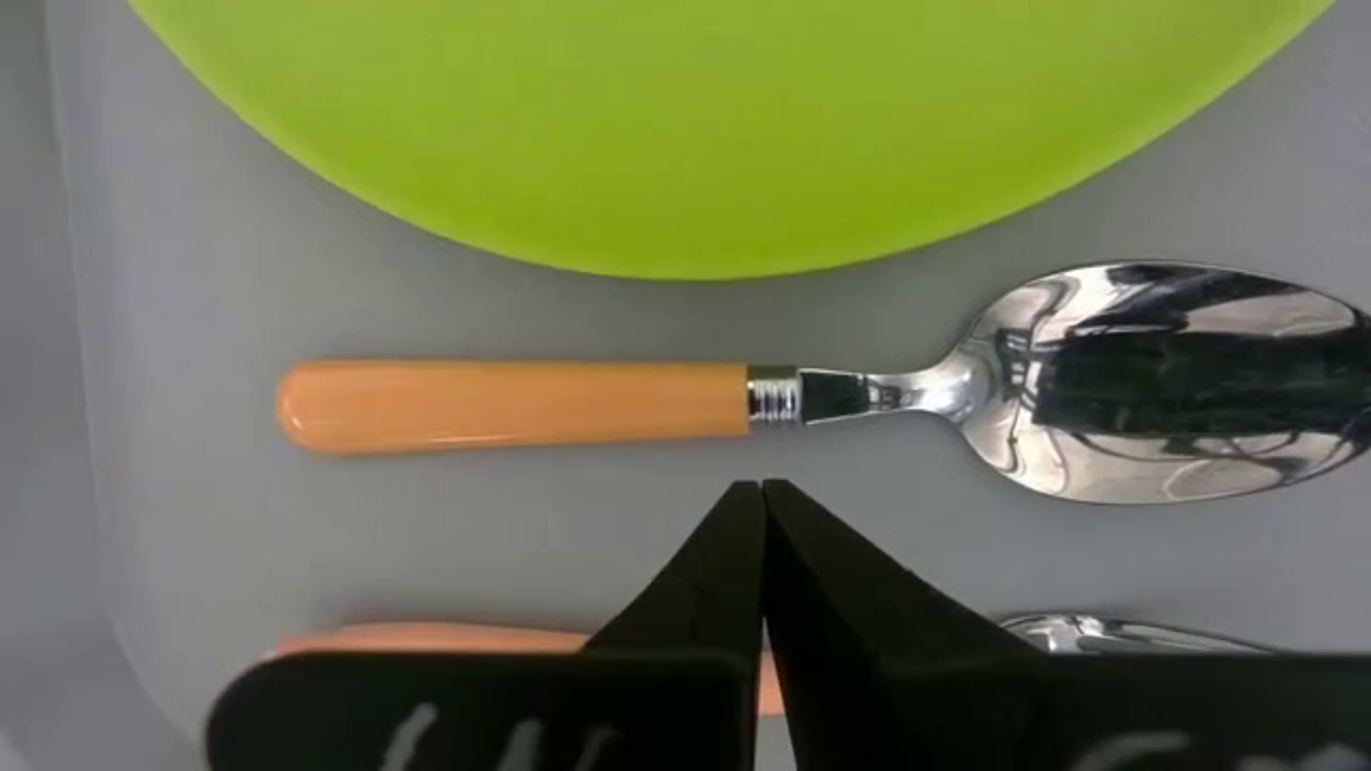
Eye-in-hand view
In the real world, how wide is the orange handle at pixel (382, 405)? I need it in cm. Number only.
1.6
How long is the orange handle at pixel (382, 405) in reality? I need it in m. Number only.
0.094
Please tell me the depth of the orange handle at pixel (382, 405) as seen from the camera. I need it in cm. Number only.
13.6
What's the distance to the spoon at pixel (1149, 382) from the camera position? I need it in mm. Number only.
121
